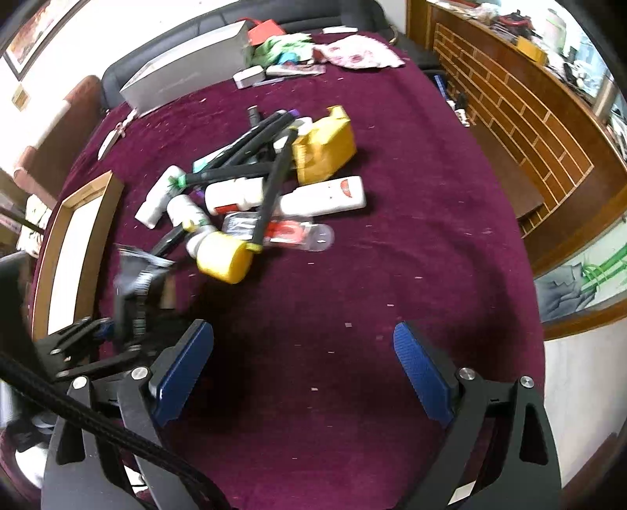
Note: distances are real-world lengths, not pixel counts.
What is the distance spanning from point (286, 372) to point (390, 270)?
12.2cm

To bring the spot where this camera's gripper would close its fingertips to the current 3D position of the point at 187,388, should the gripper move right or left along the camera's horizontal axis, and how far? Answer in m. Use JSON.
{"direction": "left", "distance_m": 0.047}

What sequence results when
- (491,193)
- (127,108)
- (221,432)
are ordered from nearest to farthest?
(221,432), (491,193), (127,108)

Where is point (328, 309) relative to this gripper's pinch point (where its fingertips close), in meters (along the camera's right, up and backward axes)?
(0.021, -0.004, -0.066)

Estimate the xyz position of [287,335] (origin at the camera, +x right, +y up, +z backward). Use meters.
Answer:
(-0.012, -0.062, -0.193)

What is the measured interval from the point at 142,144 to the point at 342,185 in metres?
0.391

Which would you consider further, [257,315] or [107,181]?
[107,181]

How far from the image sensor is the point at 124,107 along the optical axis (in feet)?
1.509

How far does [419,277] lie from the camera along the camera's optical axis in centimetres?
19.1

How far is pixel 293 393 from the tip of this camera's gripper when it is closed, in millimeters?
85

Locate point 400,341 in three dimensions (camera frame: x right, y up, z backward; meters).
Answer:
(0.046, -0.038, -0.103)

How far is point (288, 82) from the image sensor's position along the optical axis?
1.087ft

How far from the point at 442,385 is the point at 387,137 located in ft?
0.894

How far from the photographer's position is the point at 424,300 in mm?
184

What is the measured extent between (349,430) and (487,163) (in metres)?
0.329

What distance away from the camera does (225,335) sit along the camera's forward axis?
200mm

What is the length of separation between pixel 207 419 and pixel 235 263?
148mm

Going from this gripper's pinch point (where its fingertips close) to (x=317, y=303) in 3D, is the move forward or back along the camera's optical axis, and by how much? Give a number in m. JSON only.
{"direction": "forward", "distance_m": 0.069}

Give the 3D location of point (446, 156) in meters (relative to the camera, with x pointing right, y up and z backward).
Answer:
(0.171, 0.122, -0.230)

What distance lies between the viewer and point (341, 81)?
0.312m

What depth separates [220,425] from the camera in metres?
0.170

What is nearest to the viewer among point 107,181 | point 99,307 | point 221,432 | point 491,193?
point 221,432

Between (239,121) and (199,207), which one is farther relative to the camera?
(239,121)

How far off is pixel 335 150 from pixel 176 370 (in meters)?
0.206

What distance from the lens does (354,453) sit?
0.484 feet

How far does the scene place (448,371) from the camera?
6.8 centimetres

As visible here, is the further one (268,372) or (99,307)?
(99,307)
